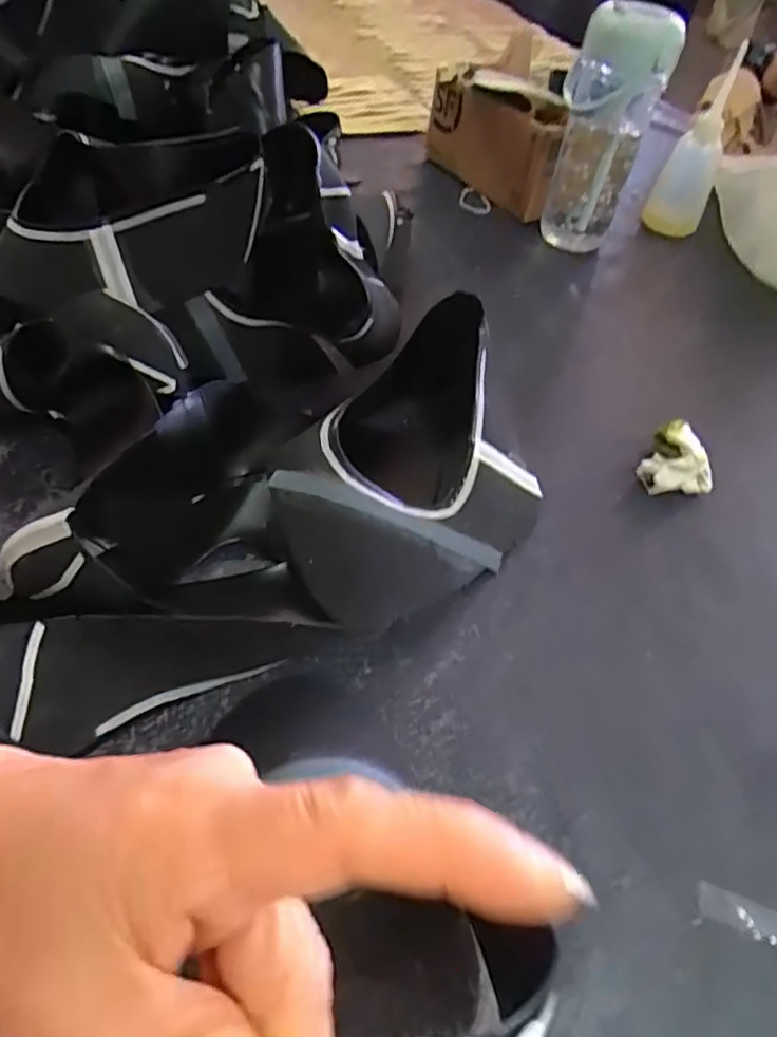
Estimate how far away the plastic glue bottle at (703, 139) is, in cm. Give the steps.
Endpoints: (747, 39), (663, 236)
Actual size ≈ 24.0 cm
Size in pixels = √((747 - 663)² + (236 - 39)²) = 214 px
Focal length ≈ 650 px
Distance = focal length · actual size / size in pixels = 650 · 24.0 / 214 = 72.9 cm
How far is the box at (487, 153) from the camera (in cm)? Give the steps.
Endpoints: (535, 72), (534, 222)
Actual size ≈ 17.9 cm
Size in pixels = √((535 - 534)² + (222 - 72)²) = 150 px
Distance = focal length · actual size / size in pixels = 650 · 17.9 / 150 = 77.6 cm
